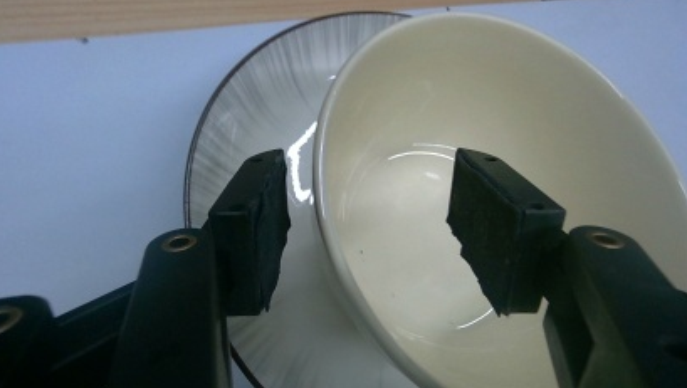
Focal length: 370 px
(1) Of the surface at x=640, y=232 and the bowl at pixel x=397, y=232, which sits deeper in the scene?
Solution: the bowl at pixel x=397, y=232
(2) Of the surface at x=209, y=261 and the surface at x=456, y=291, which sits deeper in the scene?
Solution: the surface at x=456, y=291
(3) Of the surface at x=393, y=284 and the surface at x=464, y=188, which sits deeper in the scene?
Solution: the surface at x=393, y=284
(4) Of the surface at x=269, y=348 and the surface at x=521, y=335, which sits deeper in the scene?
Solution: the surface at x=521, y=335
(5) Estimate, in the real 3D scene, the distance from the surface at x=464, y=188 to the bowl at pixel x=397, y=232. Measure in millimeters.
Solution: 65 millimetres
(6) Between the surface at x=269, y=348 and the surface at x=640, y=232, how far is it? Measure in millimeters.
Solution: 129 millimetres
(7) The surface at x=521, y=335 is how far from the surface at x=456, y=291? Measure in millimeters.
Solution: 30 millimetres
